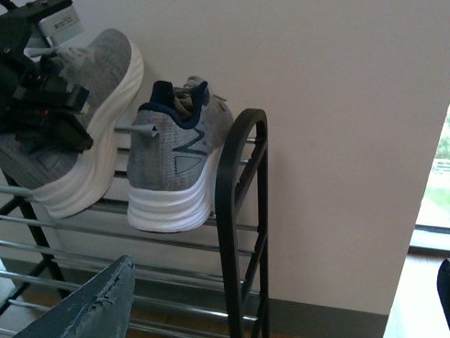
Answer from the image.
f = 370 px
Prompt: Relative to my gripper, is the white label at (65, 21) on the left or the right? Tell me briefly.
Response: Should be left.

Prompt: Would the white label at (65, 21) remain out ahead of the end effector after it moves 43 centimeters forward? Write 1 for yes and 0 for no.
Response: 0

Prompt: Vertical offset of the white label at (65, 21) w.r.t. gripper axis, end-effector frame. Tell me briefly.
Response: I'd say 3.5 centimeters up.

